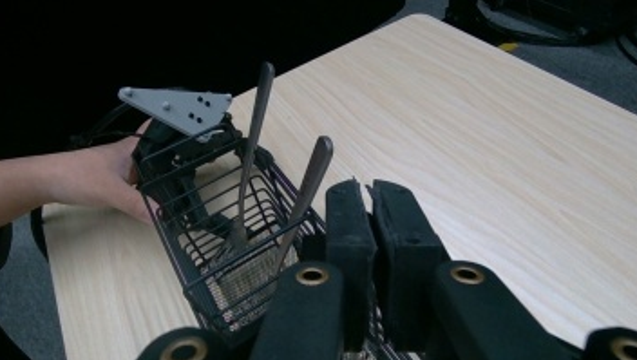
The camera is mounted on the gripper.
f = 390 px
Operator: i need the depth for pixel (587, 4)
Robot: about 1385 mm
Operator: i need the depth for pixel (160, 259)
Robot: about 386 mm
Operator: i need the depth for pixel (362, 328)
Robot: about 79 mm
Operator: i need the depth for pixel (114, 331)
Robot: about 343 mm
